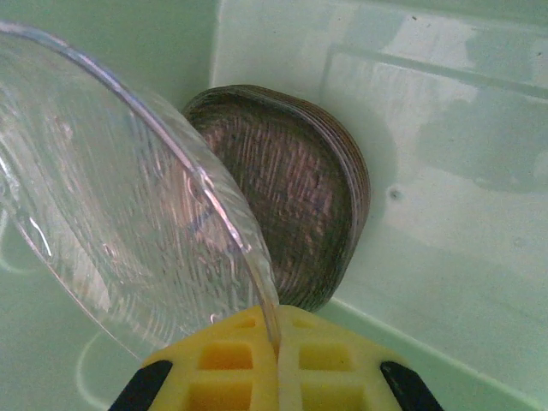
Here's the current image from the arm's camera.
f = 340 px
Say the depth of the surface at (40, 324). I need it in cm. 19.7 centimeters, roughly.
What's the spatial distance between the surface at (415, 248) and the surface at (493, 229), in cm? Roughly 4.5 centimeters in a straight line.
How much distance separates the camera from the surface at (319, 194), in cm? About 21.0 centimeters from the camera.
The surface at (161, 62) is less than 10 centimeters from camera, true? no
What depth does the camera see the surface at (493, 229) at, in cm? Close to 19.0 centimeters.
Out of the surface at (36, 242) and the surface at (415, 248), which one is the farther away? It would be the surface at (415, 248).
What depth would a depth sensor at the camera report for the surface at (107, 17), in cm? I'd say 16.9 centimeters.
